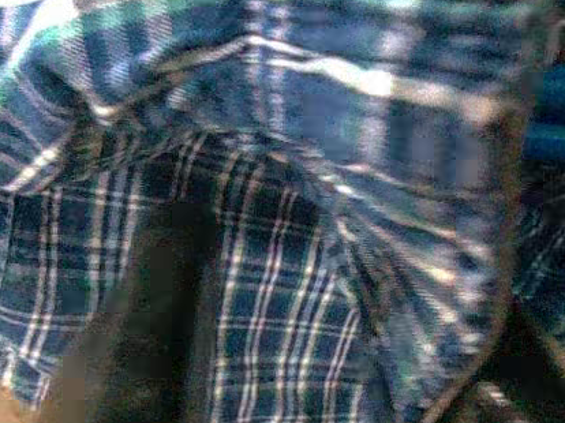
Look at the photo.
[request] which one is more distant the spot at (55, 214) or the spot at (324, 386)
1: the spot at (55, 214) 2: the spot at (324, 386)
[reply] 2
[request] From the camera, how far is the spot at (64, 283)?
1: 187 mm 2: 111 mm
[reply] 2
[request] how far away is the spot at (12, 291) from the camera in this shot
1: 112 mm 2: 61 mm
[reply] 1
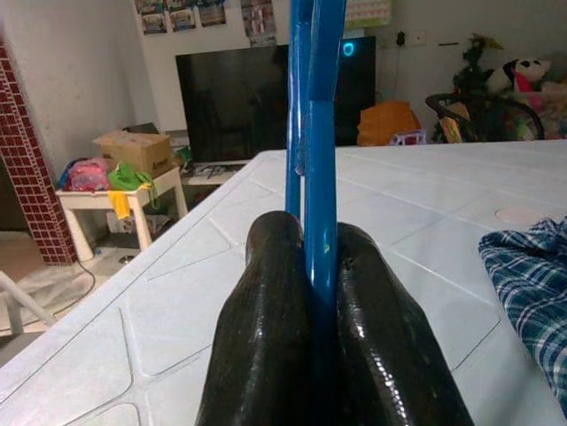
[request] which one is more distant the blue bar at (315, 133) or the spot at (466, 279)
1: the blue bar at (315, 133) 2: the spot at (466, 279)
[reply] 2
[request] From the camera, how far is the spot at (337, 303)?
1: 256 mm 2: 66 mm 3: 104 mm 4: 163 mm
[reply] 2
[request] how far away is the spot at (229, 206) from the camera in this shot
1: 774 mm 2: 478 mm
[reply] 2
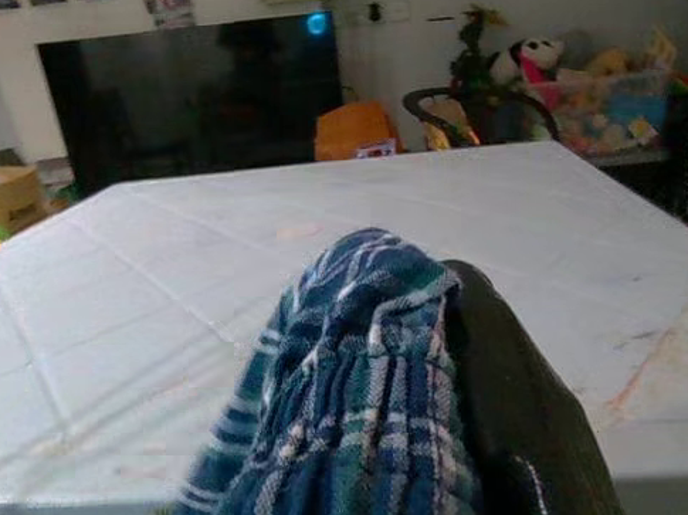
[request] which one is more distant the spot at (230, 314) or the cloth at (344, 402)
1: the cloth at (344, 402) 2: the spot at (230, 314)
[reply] 2
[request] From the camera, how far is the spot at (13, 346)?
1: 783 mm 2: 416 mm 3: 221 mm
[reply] 2
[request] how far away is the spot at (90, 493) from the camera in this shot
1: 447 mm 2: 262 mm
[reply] 2
